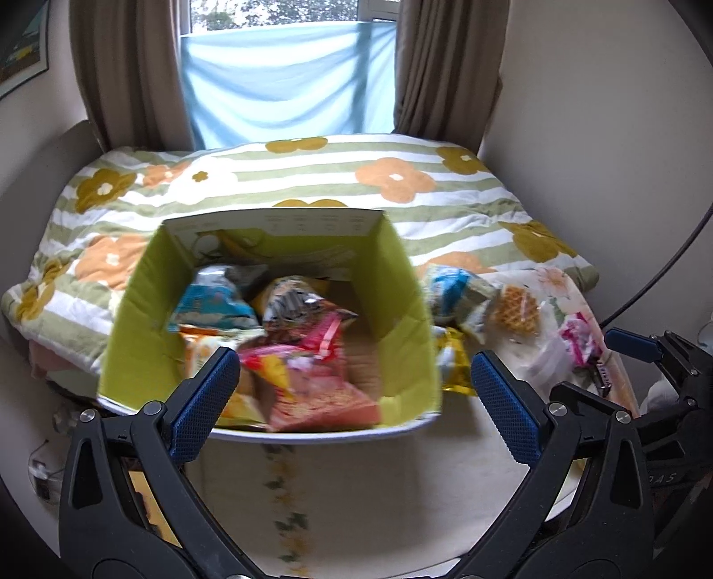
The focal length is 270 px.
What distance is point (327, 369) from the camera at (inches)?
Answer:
9.9 inches
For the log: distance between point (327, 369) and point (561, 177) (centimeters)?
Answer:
113.2 centimeters
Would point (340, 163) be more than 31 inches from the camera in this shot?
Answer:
yes
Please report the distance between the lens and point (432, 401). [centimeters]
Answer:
19.9 centimeters
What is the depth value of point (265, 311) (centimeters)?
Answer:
29.8 centimeters
